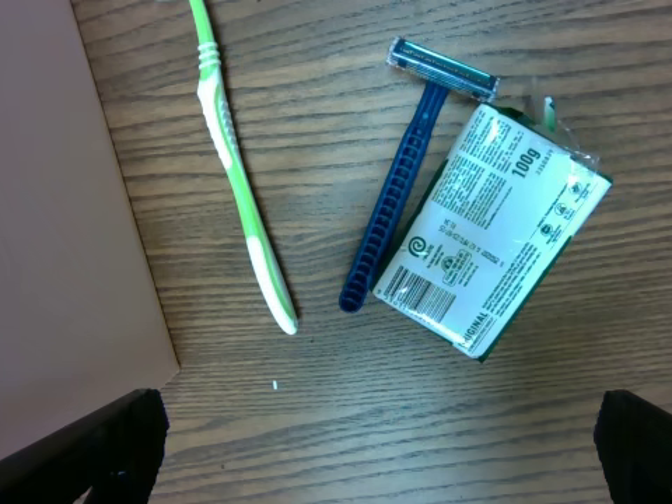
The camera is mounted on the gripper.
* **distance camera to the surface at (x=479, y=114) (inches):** 6.3
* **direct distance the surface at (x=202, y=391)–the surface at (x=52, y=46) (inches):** 6.7
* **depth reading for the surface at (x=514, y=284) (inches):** 6.6
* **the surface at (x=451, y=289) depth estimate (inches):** 6.9
